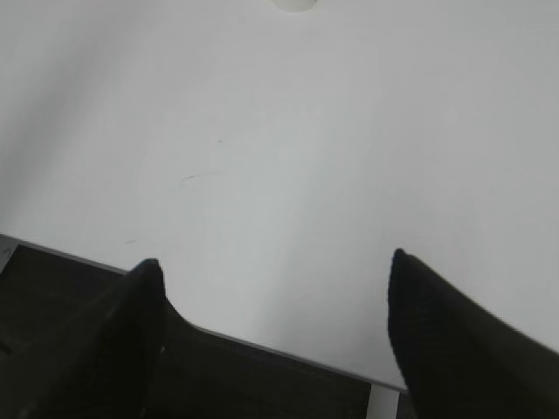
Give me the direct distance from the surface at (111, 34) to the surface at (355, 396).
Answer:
93.5 centimetres
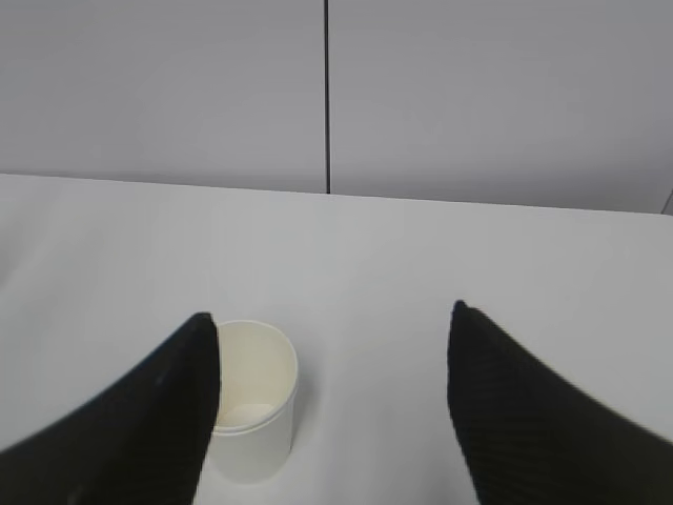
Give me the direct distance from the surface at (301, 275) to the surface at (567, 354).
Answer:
23.6 centimetres
